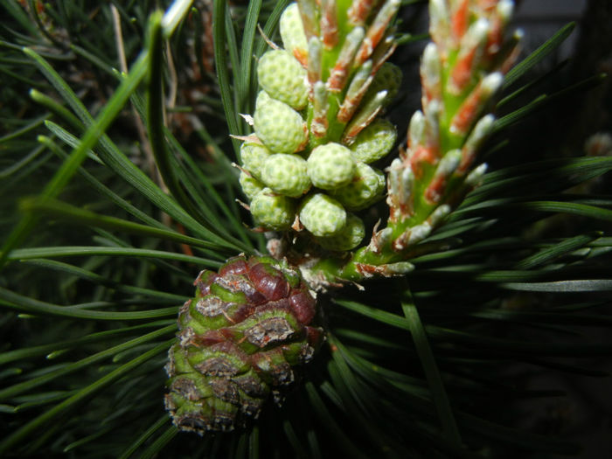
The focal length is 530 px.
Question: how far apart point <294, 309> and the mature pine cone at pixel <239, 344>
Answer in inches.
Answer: 0.4 inches

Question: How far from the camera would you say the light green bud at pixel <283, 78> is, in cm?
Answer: 7.2 centimeters

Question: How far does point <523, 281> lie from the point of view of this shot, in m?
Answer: 0.085 meters

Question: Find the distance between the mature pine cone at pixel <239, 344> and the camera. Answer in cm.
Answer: 8.1 centimeters

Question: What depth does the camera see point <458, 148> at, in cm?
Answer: 6.5 centimeters

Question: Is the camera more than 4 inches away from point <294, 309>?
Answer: no

